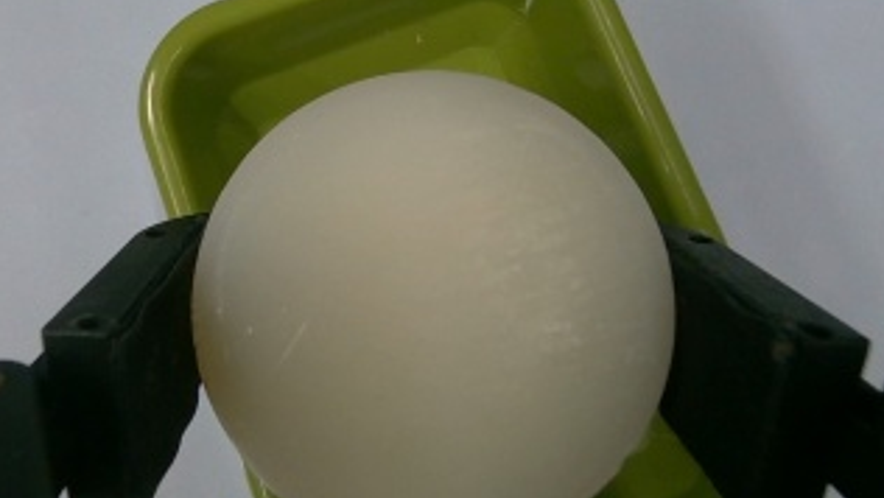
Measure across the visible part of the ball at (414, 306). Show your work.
Physical size ≈ 6.1 cm
Opposite edges: (194, 306), (672, 306)
Apparent size = 672 - 194 = 478 px
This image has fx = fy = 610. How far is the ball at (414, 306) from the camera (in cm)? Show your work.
Distance from the camera = focal length * physical size / apparent size = 610 * 6.1 / 478 = 7.8 cm
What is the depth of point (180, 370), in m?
0.077
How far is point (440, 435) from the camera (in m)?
0.072
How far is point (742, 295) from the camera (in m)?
0.071
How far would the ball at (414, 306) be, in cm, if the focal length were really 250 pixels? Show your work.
Distance from the camera = focal length * physical size / apparent size = 250 * 6.1 / 478 = 3.2 cm
